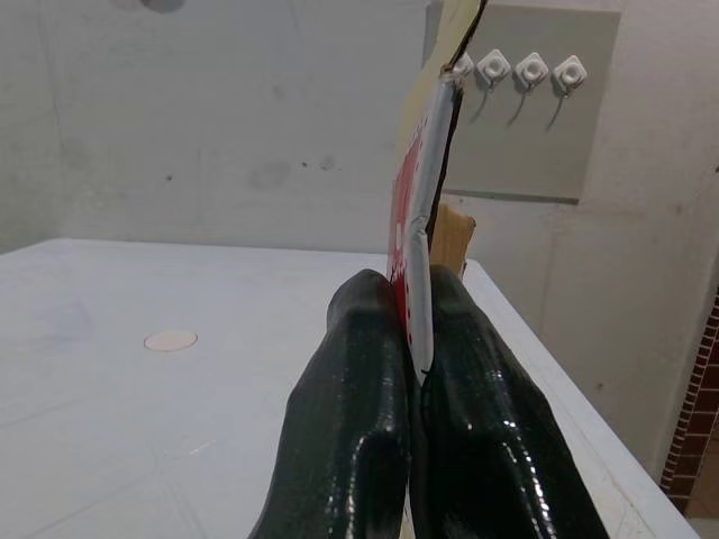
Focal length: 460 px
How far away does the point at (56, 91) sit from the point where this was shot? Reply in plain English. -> In camera coordinates, the point at (56, 91) has a depth of 78.6 cm.
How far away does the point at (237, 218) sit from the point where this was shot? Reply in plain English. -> In camera coordinates, the point at (237, 218) has a depth of 82.4 cm.
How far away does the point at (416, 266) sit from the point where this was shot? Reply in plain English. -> In camera coordinates, the point at (416, 266) has a depth of 6.7 cm.
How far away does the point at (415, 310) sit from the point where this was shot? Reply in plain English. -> In camera coordinates, the point at (415, 310) has a depth of 6.6 cm.
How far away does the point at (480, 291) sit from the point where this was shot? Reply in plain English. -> In camera coordinates, the point at (480, 291) has a depth of 64.8 cm.
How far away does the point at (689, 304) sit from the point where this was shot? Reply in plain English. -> In camera coordinates, the point at (689, 304) has a depth of 83.0 cm.
